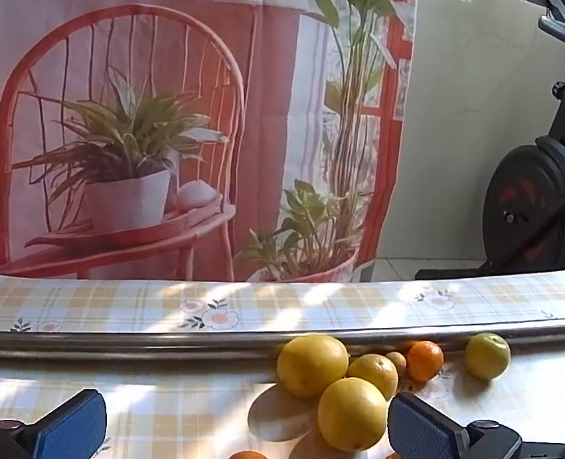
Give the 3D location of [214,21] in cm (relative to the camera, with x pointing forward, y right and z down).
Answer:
(68.2, -9.5, -30.8)

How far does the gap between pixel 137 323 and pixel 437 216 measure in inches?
52.43

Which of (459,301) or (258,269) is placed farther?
(258,269)

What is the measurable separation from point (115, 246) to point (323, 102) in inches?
18.45

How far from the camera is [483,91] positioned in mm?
1477

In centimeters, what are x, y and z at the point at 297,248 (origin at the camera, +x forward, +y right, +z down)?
(102.1, 3.0, 3.8)

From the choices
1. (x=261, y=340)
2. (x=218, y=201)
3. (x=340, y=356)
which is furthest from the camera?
(x=218, y=201)

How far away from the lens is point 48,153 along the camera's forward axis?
1.920 ft

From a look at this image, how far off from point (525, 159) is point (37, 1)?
51.54 inches

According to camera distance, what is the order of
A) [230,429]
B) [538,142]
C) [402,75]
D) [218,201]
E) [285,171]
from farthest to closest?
[538,142] > [402,75] > [285,171] > [218,201] > [230,429]

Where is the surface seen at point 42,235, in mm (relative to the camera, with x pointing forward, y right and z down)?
(623, -326, 3)

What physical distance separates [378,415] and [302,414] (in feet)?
0.245

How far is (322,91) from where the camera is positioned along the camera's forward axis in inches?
35.68

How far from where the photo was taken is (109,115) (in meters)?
0.626

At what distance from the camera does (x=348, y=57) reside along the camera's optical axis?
91.9 centimetres

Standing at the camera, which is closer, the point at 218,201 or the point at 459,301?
the point at 459,301

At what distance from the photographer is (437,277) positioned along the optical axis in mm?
1557

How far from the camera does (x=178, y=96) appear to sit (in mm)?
693

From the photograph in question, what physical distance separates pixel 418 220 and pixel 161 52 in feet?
3.849

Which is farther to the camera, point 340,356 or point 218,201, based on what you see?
point 218,201

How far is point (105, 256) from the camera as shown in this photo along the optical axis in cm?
69.9

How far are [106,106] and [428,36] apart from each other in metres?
1.110

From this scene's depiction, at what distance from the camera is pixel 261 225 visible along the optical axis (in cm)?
93.7
